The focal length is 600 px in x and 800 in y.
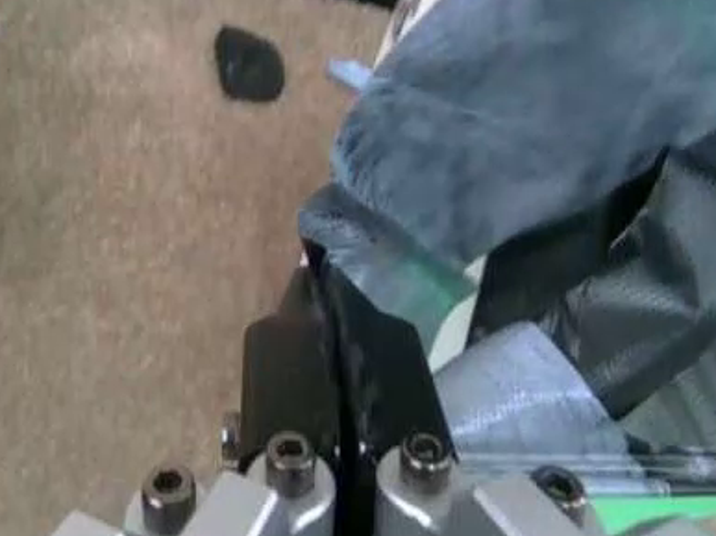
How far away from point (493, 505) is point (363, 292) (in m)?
0.069

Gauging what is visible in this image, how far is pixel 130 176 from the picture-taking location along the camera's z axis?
42.1 cm

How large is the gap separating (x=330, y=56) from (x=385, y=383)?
0.471 metres

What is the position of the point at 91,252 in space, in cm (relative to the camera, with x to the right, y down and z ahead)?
(-18.0, -0.8, 38.6)

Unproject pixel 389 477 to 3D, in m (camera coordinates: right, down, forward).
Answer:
(0.005, 0.024, 0.092)

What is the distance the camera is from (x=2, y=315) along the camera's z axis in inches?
13.60

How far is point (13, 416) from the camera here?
0.326 meters

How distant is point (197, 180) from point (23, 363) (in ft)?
0.532

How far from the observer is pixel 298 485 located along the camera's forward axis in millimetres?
89

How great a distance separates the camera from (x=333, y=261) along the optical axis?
0.142 meters

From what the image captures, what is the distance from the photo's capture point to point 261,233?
44.9 cm

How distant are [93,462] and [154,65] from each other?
0.248 m

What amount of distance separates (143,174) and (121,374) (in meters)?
0.120

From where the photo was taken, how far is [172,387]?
375mm

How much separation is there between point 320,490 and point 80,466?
0.295 metres

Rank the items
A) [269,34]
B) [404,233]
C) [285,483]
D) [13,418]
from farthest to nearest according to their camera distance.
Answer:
[269,34] > [13,418] > [404,233] > [285,483]

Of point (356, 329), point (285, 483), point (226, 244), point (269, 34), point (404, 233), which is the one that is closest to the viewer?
point (285, 483)

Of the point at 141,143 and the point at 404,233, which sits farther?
the point at 141,143

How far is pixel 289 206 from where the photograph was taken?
0.469 meters

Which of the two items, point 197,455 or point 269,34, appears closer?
point 197,455

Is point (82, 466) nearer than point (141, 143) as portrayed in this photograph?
Yes

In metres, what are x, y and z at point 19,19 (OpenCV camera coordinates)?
(-0.259, -0.144, 0.431)

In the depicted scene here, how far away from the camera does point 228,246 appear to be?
0.433m
